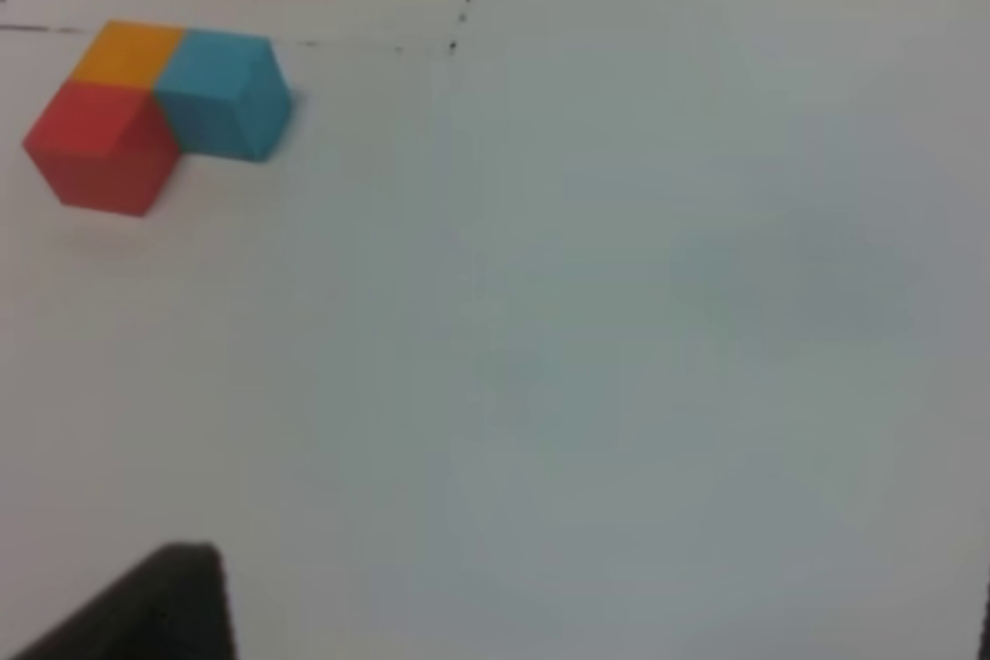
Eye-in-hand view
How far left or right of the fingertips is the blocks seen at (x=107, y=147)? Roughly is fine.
left: 18 centimetres
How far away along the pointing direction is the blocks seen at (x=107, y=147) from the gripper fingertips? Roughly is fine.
33 centimetres
